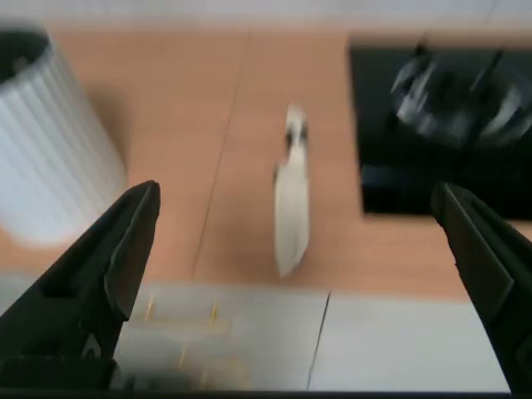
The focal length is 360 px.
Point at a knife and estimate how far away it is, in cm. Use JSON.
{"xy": [293, 200], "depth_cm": 46.8}
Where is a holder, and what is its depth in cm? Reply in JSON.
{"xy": [12, 140], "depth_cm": 32.4}
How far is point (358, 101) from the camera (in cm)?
60.5
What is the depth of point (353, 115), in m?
0.585
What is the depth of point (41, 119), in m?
0.335
